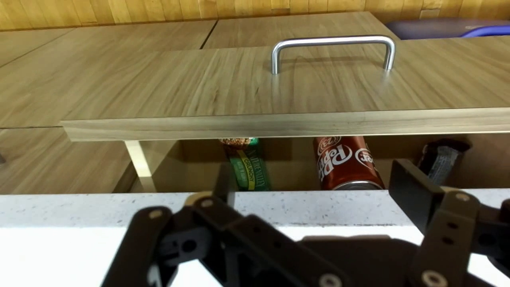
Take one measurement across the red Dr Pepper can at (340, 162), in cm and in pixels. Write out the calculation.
True size ≈ 5.6 cm
Edge pixels: (316, 163), (374, 162)
Apparent size = √((374 − 316)² + (163 − 162)²) = 58 px
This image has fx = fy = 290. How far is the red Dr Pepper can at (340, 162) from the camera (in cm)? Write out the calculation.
Depth = focal length × true size / apparent size = 290 × 5.6 / 58 = 28.0 cm
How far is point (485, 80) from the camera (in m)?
0.232
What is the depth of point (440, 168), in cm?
34.5
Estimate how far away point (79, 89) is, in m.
0.515
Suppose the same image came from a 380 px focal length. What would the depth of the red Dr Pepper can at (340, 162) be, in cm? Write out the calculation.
Depth = focal length × true size / apparent size = 380 × 5.6 / 58 = 36.7 cm
